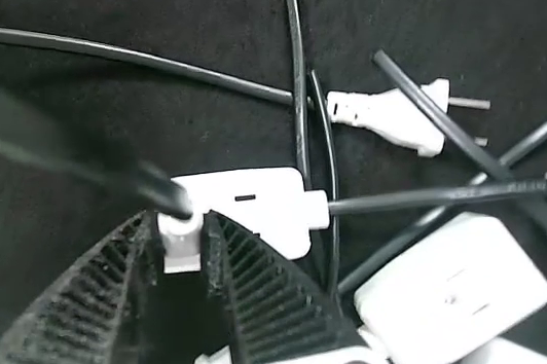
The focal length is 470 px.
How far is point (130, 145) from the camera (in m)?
0.168
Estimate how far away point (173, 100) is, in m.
0.169
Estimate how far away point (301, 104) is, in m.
0.164
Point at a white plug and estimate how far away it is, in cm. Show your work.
Pixel: (465, 283)
Edges: (380, 341), (520, 248)
Size in pixels = √((520 - 380)² + (341 - 248)²) = 168 px
Real size ≈ 4.8 cm
Depth = focal length · real size / size in pixels = 470 · 4.8 / 168 = 13.4 cm
